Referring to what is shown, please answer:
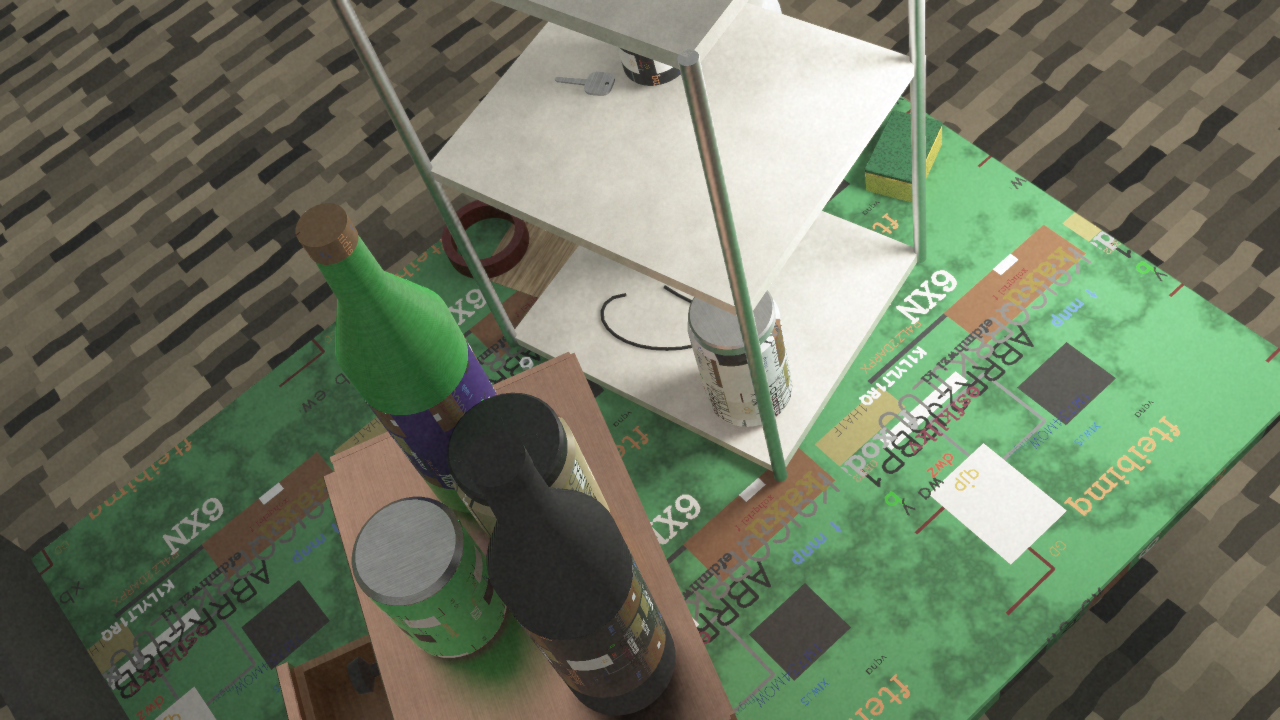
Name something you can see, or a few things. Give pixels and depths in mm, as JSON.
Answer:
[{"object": "key", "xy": [592, 83], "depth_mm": 1218}]

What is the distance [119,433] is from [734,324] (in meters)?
1.54

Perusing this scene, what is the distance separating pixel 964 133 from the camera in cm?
236.2

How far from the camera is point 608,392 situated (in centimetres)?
140.8

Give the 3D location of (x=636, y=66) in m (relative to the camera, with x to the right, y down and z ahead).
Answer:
(-0.003, -0.261, 1.181)

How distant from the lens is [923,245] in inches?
54.77

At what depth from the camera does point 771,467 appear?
131.6 centimetres

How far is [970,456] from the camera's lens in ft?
4.24

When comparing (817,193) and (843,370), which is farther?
(843,370)

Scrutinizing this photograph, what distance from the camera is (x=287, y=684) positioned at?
1213mm

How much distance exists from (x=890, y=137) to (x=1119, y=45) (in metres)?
1.15

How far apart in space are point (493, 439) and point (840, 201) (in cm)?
91.5

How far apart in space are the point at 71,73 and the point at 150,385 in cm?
90.0

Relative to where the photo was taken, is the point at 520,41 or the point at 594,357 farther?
the point at 520,41

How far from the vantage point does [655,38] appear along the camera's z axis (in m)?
0.83

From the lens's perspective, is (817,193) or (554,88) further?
(554,88)

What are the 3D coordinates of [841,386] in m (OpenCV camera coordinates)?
(0.207, 0.027, 1.359)

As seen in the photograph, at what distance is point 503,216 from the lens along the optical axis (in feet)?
5.08
